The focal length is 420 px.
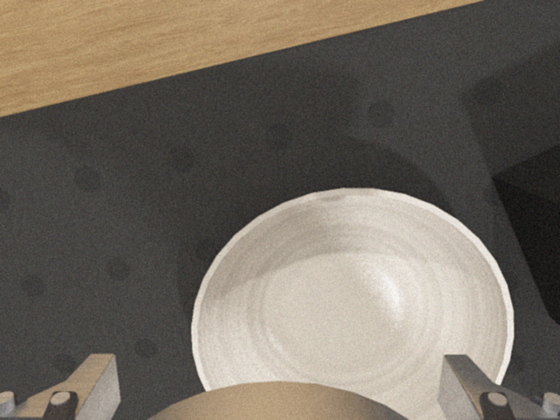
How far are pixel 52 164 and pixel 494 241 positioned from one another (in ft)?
0.84

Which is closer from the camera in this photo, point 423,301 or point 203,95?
point 203,95

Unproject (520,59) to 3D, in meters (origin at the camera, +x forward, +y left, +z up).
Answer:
(0.215, -0.123, 0.077)

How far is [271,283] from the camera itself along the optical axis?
0.815ft

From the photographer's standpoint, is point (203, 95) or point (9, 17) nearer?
point (203, 95)

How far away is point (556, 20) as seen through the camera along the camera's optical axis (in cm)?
21.0

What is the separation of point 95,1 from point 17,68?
0.28 metres

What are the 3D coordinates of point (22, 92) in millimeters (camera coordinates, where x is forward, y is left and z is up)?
(1124, 691, 315)

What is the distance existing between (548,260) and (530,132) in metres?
0.07

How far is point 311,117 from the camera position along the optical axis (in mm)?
227

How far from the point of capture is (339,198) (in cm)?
20.8

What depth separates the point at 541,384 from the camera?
26.5 centimetres

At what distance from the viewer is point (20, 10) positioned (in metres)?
1.07

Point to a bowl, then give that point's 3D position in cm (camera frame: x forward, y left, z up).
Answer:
(353, 300), at (25.0, -4.4, -5.4)

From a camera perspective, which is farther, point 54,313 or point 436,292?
point 54,313

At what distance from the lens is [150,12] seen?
1060mm

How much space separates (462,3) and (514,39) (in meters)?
0.97

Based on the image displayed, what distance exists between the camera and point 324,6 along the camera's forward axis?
104.2 centimetres
